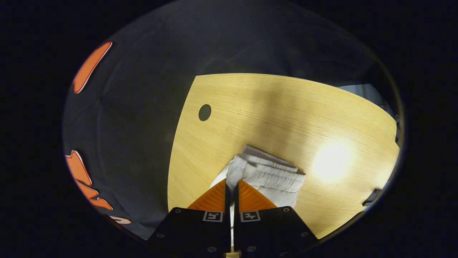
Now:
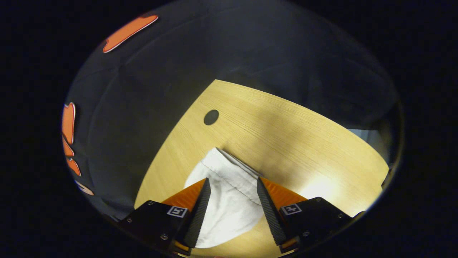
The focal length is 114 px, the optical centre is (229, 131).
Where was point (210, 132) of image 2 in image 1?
[209, 126]
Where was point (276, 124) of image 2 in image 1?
[267, 100]
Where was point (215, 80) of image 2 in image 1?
[196, 77]
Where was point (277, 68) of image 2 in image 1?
[250, 47]
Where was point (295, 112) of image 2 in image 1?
[282, 84]
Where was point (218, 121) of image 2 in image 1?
[212, 113]
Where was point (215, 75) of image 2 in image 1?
[194, 72]
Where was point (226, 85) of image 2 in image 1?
[208, 78]
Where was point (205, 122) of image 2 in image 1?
[201, 119]
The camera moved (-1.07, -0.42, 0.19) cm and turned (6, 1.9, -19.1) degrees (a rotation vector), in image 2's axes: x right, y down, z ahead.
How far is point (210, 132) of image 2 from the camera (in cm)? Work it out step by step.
In image 1: (209, 126)
Lens distortion: small
With the camera's turn undone = (209, 126) rotated by (-6, -1.9, 19.1) degrees = (206, 131)
Parallax in x = 206 - 210 = -4 px, too small to triangulate
Depth ≈ 29.3 cm
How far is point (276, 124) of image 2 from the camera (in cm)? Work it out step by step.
In image 1: (267, 100)
Lens distortion: too large to triangulate
Depth ≈ 22.3 cm
